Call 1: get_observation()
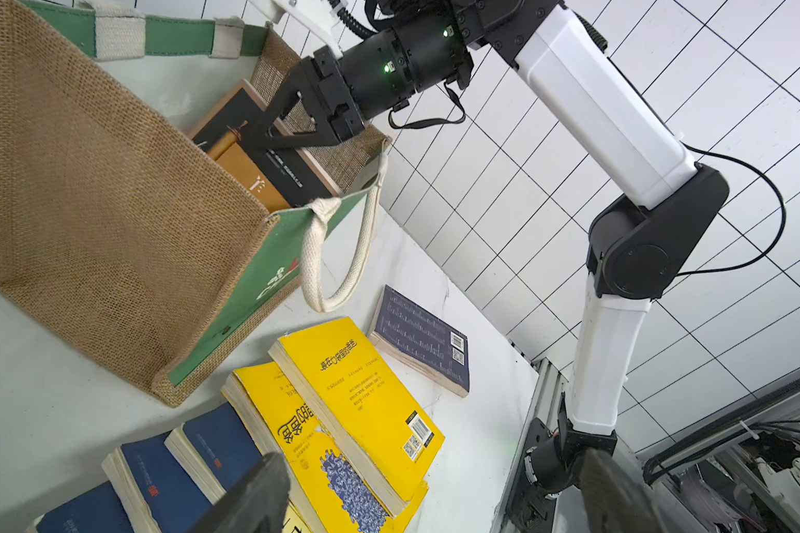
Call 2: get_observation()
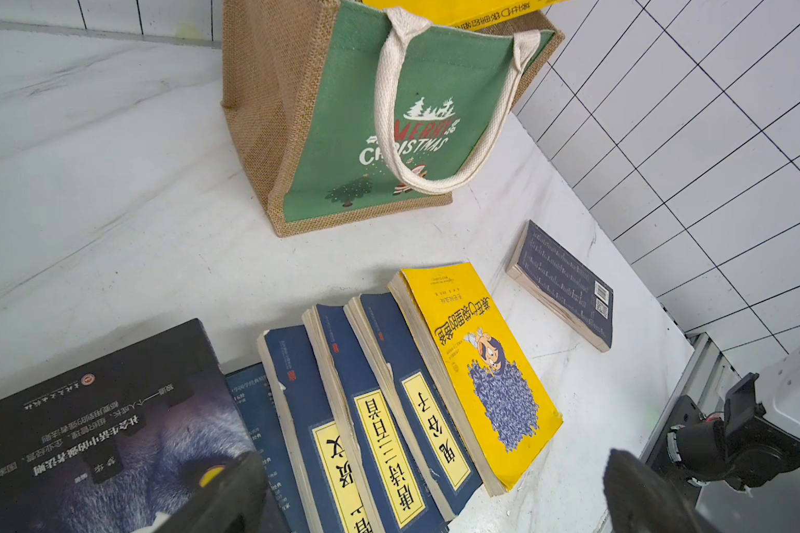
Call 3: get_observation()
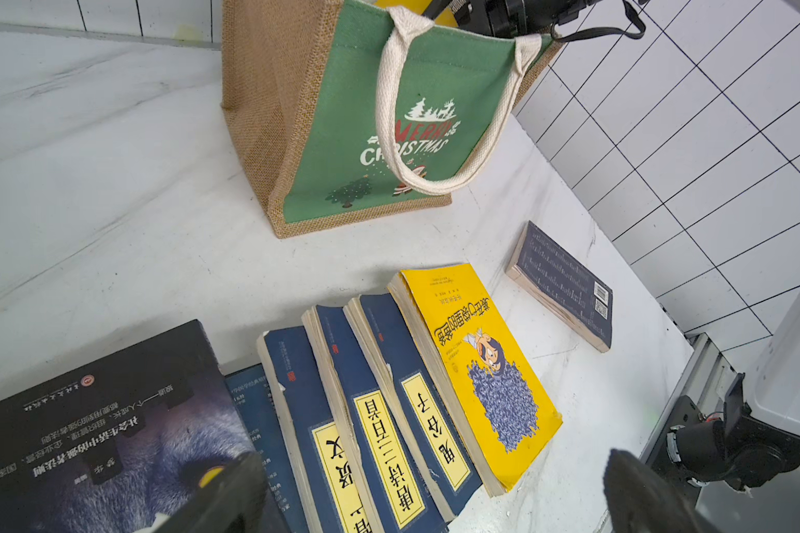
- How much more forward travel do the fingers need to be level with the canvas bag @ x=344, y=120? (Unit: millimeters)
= 233
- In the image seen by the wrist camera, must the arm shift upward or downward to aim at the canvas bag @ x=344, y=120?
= up
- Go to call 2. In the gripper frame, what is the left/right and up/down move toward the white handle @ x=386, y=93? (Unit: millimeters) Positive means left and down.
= 28, -81
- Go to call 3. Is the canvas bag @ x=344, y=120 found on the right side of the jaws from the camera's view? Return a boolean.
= false
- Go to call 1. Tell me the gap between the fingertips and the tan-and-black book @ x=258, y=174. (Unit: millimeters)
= 331
